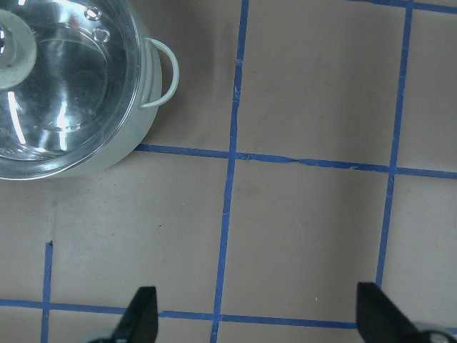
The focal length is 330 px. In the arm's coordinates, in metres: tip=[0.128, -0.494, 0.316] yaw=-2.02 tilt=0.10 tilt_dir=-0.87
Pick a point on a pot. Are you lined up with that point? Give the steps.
Pot: pixel (81, 98)
Where the gripper would land: (230, 211)
Offset right in the image: about -0.182 m
Offset up in the image: about 0.150 m
Image right, in the arm's axes = (cos(yaw), sin(yaw)) = (cos(-2.02), sin(-2.02)) = (-0.434, -0.901)
Image up, in the arm's axes = (-sin(yaw), cos(yaw)) = (0.901, -0.434)
Move = offset right * image right + offset up * image up = -0.182 * (-0.434, -0.901) + 0.150 * (0.901, -0.434) = (0.214, 0.099) m
Goal = tip + move = (0.128, -0.494) + (0.214, 0.099) = (0.342, -0.395) m
Length of the move = sqrt(0.214^2 + 0.099^2) = 0.236 m
Lined up (within 0.02 m)? 0.236 >= 0.02, so no
